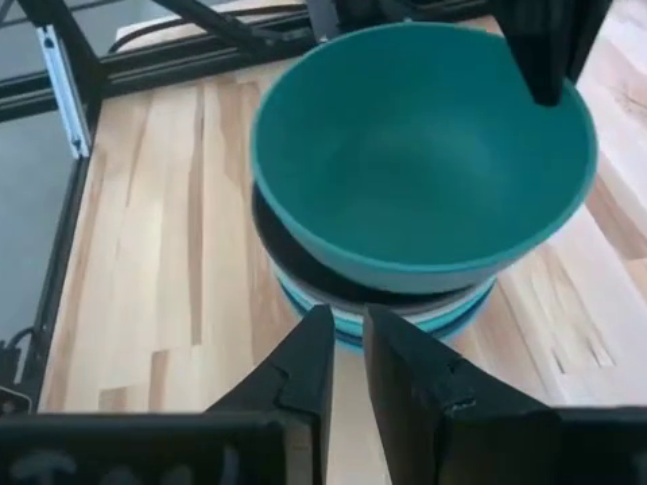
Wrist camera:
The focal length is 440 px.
1. Can you tell me which is farther away, the spot at column 65, row 395 or the dark teal bowl at column 418, row 155?
the spot at column 65, row 395
2. What distance is the spot at column 39, row 279 from the camera at?
41.8 cm
3. How far is the spot at column 84, row 345 from me, looking through this camera?
37.5 cm
4. Which is the more distant of the spot at column 8, row 354 and the spot at column 415, row 119?
the spot at column 8, row 354
5. If I'm looking through this camera, how far away is the spot at column 417, row 121?
27.2 cm
6. Looking at this photo, what's the depth of the spot at column 15, row 328?
37.5 cm
